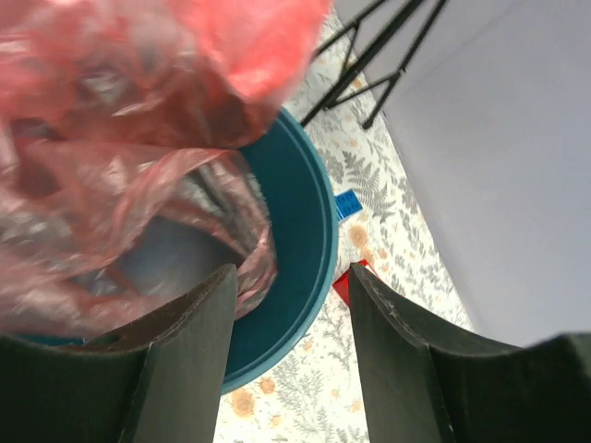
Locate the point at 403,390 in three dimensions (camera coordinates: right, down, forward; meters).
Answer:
(0.022, 0.035, 0.075)

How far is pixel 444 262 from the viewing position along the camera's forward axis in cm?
72.1

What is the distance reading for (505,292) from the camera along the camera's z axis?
644 mm

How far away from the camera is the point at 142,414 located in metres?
0.062

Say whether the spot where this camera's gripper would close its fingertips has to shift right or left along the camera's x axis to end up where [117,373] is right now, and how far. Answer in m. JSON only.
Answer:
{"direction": "left", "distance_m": 0.024}

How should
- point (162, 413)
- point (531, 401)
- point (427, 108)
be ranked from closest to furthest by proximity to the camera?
point (531, 401) < point (162, 413) < point (427, 108)

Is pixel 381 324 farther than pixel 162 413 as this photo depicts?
Yes

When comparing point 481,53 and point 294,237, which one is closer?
point 294,237

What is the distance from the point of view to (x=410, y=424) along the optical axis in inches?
2.81

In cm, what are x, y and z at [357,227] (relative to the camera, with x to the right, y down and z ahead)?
(11.1, 0.3, 64.9)

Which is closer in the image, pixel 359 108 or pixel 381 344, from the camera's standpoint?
pixel 381 344

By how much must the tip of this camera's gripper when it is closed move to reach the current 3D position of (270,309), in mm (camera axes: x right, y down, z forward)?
(-19, 47, 137)

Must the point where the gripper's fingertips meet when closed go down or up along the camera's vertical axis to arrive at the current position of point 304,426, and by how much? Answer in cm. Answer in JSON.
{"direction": "down", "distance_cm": 25.6}

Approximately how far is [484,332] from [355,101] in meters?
0.527

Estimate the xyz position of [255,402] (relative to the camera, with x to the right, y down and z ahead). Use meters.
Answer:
(-0.053, 0.233, 0.473)

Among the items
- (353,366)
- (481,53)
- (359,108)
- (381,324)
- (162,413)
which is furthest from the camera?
(359,108)

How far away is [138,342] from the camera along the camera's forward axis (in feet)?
0.235

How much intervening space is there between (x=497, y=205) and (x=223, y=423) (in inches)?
21.79

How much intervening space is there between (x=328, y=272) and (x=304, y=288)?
23 millimetres

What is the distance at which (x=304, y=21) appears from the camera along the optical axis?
0.234m

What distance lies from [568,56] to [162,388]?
0.662 metres

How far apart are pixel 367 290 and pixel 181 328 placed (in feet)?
0.191

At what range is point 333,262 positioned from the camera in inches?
10.68

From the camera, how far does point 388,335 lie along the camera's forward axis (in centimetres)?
8.8

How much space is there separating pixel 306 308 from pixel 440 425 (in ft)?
0.642

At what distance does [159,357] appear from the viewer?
6.6 centimetres

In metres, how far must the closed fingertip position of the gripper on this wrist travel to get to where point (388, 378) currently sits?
0.069
